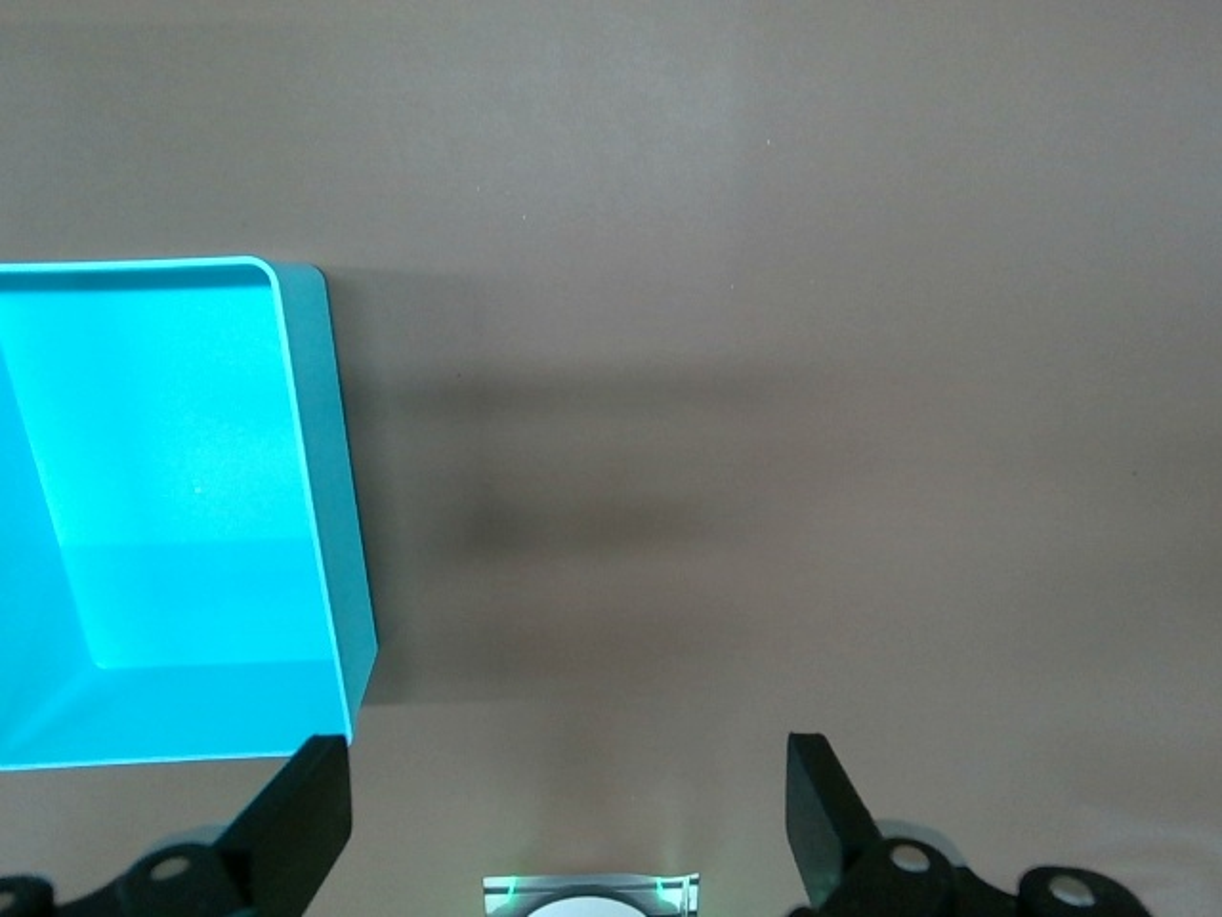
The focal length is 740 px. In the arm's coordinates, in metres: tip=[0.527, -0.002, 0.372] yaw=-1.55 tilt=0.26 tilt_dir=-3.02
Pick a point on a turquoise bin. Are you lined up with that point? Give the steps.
Turquoise bin: pixel (327, 497)
Going straight down, the gripper lands at: (585, 371)
Gap right in the image: about -0.168 m
Gap up in the image: about -0.062 m
Image right, in the arm's axes = (cos(yaw), sin(yaw)) = (cos(-1.55), sin(-1.55)) = (0.021, -1.000)
Image up, in the arm's axes = (-sin(yaw), cos(yaw)) = (1.000, 0.021)
Move = gap right * image right + gap up * image up = -0.168 * (0.021, -1.000) + (-0.062) * (1.000, 0.021) = (-0.066, 0.167) m
Goal = tip + move = (0.527, -0.002) + (-0.066, 0.167) = (0.461, 0.165) m
Distance to move = sqrt((-0.066)^2 + 0.167^2) = 0.180 m
Lined up (within 0.02 m)? 0.180 >= 0.02, so no
